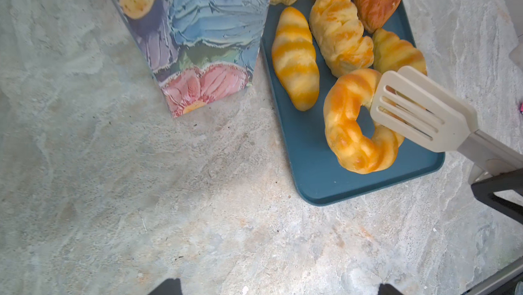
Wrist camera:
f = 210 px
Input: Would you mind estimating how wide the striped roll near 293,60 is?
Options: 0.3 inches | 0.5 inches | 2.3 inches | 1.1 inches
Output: 2.3 inches
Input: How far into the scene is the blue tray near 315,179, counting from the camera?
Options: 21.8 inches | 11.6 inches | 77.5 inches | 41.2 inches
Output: 11.6 inches
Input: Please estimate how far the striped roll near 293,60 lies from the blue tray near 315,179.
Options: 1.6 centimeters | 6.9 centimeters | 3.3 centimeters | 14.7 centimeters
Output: 14.7 centimeters
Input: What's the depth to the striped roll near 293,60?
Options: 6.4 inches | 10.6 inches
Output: 10.6 inches
